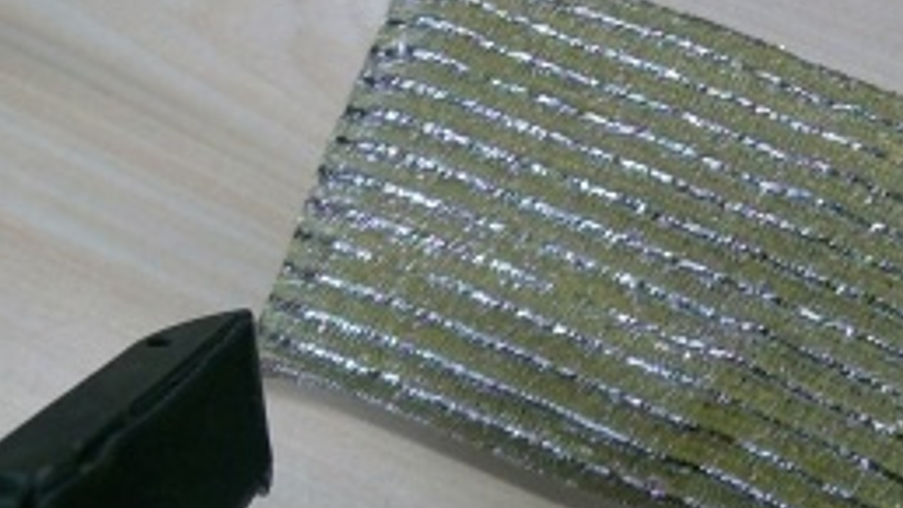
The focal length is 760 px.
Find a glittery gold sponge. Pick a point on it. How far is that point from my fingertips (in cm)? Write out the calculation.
Where the fingertips would meet: pixel (626, 331), depth ~ 11.2 cm
Glittery gold sponge: pixel (666, 257), depth ~ 12.7 cm
Ahead = object depth - fingertip depth = 12.7 - 11.2 = 1.5 cm
Right of the fingertips ~ 0.8 cm
Down from the fingertips ~ -1.1 cm
Straight-line distance = sqrt(ahead**2 + right**2 + down**2) = sqrt(1.5**2 + 0.8**2 + (-1.1)**2) = 2.0 cm
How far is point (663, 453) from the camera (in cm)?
12.3
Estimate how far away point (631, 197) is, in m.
0.129
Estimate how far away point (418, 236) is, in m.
0.131
